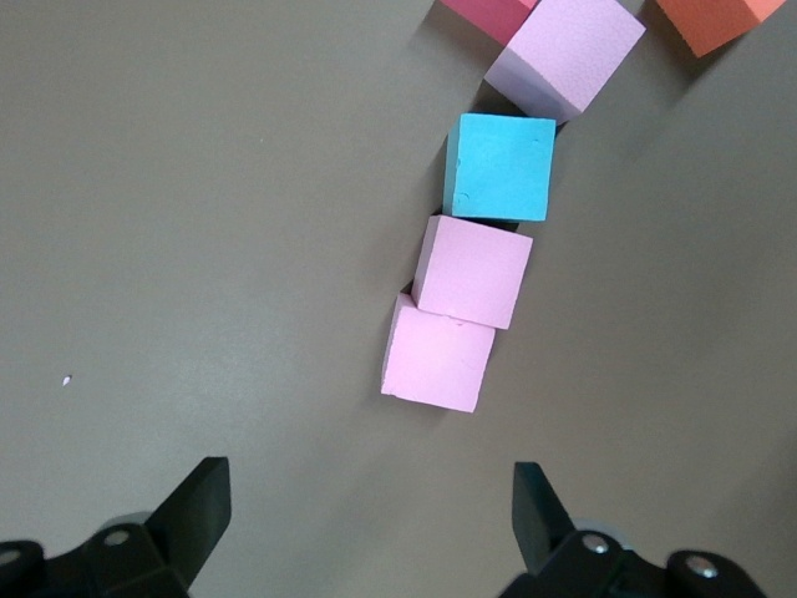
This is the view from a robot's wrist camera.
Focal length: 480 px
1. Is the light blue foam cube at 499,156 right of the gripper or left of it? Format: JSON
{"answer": "right"}
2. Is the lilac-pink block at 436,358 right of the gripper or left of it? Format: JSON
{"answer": "right"}
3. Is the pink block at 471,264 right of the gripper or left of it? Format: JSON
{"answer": "right"}
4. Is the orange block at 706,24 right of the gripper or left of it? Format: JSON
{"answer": "right"}
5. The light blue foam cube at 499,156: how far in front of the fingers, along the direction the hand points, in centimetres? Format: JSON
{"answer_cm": 14.3}
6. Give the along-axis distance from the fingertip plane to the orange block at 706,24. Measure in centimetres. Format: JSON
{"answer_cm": 17.5}
